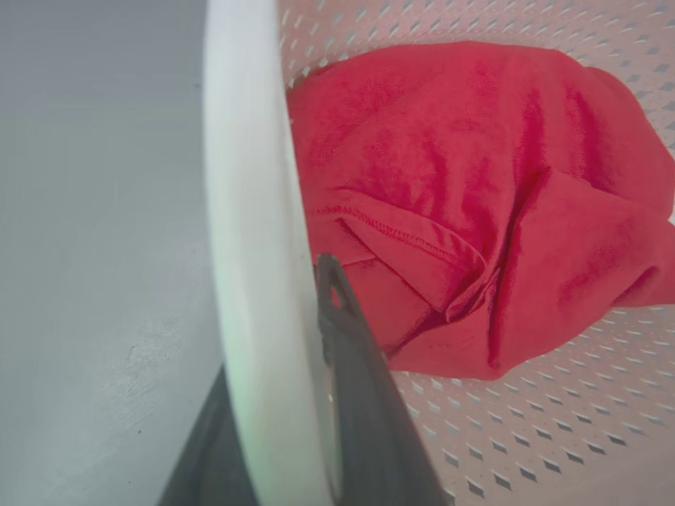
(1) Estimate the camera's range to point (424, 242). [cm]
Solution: 20.7 cm
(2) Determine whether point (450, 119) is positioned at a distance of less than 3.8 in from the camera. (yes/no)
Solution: no
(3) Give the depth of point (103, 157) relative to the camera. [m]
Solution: 0.326 m
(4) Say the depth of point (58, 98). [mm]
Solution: 314 mm
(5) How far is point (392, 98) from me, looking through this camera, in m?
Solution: 0.204 m
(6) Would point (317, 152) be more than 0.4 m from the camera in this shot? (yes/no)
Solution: no
